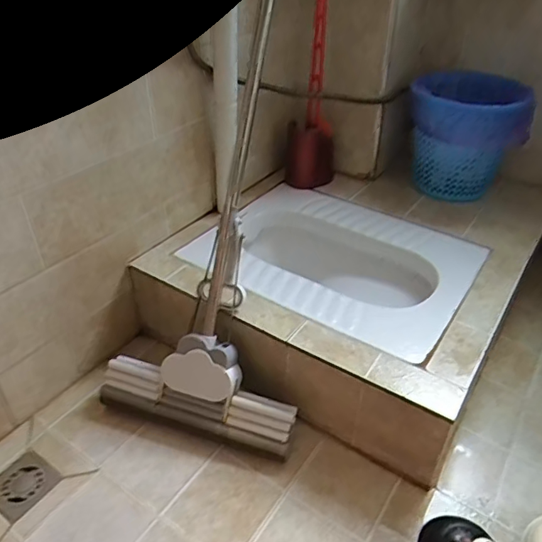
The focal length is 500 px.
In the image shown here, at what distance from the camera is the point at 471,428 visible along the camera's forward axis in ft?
3.12

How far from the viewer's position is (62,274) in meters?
0.94

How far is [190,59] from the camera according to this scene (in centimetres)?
103.1

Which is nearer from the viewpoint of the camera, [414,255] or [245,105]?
[245,105]

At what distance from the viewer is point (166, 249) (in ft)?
3.62

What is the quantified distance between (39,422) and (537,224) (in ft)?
4.09

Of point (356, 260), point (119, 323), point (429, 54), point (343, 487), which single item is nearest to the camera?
point (343, 487)

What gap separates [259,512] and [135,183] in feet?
2.14

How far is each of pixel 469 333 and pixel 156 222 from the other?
67.6 centimetres

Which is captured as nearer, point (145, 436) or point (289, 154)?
point (145, 436)

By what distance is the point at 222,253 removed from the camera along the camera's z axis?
2.976 feet

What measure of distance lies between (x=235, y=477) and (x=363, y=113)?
1.00m

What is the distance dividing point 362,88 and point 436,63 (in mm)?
425

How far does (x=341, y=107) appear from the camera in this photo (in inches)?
56.61

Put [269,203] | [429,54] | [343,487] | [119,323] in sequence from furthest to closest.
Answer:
[429,54] > [269,203] > [119,323] > [343,487]

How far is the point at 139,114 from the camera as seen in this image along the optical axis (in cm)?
97.6

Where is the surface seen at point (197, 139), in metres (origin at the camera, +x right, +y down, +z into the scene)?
(-0.164, -0.293, 1.111)

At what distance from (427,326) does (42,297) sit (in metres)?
0.72

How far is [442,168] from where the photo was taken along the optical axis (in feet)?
4.20

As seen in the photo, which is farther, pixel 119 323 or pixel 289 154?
pixel 289 154

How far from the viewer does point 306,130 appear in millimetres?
1340

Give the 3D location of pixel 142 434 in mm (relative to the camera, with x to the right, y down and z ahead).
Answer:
(-242, 309, 950)

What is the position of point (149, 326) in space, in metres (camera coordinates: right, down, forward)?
(-0.275, 0.126, 1.140)
